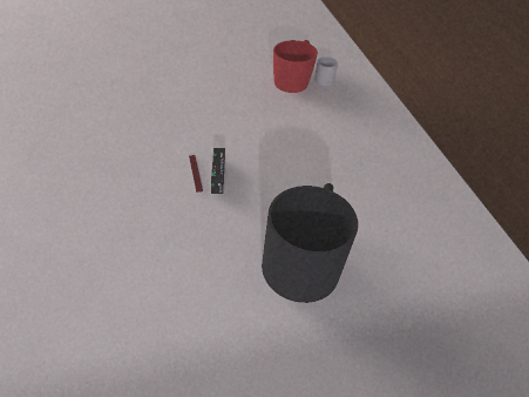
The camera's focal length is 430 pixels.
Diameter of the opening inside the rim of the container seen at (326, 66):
3 cm
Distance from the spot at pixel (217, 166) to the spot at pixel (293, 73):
23 cm
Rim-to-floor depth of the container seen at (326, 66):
3 cm
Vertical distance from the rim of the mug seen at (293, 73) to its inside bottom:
5 cm
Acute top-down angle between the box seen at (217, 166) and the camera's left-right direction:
89 degrees
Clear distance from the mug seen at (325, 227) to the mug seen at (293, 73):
27 cm
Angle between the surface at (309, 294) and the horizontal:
90 degrees
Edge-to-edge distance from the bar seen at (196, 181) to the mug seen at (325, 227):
12 cm
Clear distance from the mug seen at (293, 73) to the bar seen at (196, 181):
21 cm
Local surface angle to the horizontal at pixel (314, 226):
90 degrees
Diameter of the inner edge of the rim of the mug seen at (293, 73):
7 cm
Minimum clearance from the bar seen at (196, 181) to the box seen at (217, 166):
1 cm
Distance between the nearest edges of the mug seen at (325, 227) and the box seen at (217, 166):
10 cm
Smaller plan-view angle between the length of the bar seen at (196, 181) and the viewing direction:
19 degrees
